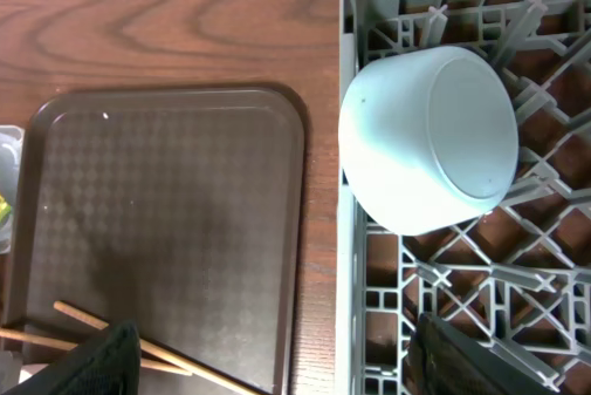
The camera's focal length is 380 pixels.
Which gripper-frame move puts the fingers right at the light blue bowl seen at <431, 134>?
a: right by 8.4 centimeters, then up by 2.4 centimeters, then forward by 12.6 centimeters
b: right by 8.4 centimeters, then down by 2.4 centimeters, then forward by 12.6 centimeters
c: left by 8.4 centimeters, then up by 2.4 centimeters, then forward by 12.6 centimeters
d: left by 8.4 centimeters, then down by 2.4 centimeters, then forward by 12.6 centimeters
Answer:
a
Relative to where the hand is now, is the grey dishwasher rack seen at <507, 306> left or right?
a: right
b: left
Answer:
a
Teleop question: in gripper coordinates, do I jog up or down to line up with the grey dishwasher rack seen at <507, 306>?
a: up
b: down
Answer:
b
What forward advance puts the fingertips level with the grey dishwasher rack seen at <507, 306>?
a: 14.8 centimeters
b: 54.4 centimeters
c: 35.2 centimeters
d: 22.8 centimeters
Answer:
a
